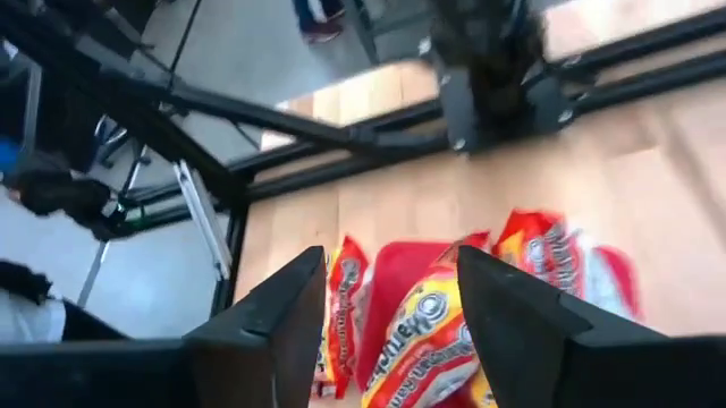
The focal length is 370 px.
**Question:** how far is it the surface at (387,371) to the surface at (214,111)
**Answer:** roughly 30.0 centimetres

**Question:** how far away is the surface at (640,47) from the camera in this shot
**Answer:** roughly 38.2 centimetres

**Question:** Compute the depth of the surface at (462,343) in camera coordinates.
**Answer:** roughly 21.9 centimetres

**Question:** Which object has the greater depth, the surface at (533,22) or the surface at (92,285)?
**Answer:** the surface at (92,285)

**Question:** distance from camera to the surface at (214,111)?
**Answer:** roughly 38.0 centimetres

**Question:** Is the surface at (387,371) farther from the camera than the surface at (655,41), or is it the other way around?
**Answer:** the surface at (655,41)

